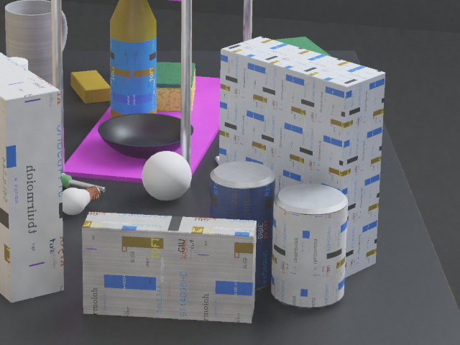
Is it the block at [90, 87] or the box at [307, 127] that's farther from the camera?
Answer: Seen from the camera, of the block at [90, 87] and the box at [307, 127] the further one is the block.
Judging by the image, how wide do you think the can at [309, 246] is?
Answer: The physical width of the can at [309, 246] comes out to 0.07 m.
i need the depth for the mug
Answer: The mug appears at a camera distance of 2.38 m.
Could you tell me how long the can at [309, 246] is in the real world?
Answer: The real-world length of the can at [309, 246] comes to approximately 0.13 m.
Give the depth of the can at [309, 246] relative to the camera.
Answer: The can at [309, 246] appears at a camera distance of 1.78 m.
